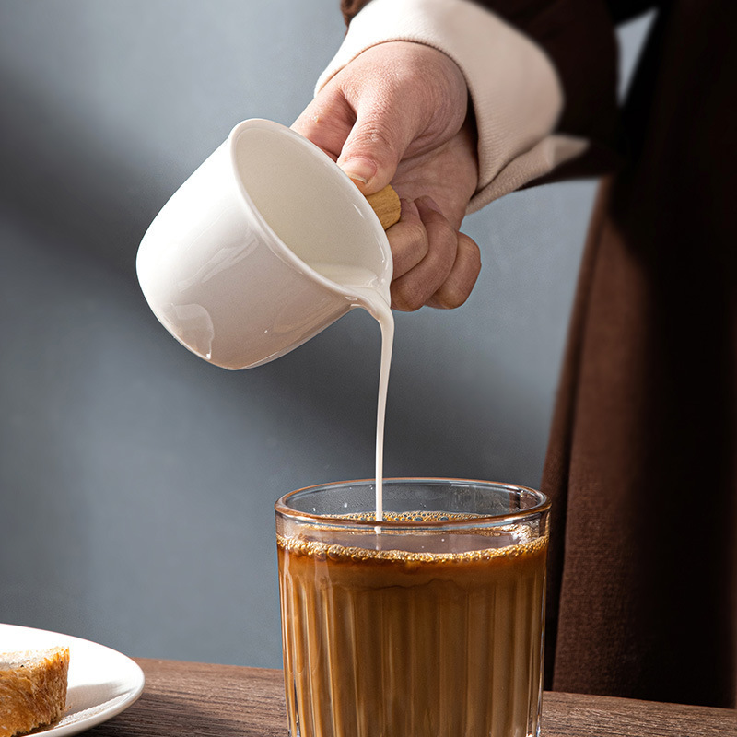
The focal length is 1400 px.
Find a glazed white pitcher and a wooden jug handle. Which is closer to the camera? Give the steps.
Glazed white pitcher: pixel (262, 249), depth ≈ 42.4 cm
Wooden jug handle: pixel (386, 205), depth ≈ 50.5 cm
Compare the depths: 42.4 < 50.5
Closer to the camera: glazed white pitcher
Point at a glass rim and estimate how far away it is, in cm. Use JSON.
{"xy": [412, 523], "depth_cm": 39.6}
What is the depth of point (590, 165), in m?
0.732
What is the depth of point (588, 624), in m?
0.674
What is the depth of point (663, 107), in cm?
67.1
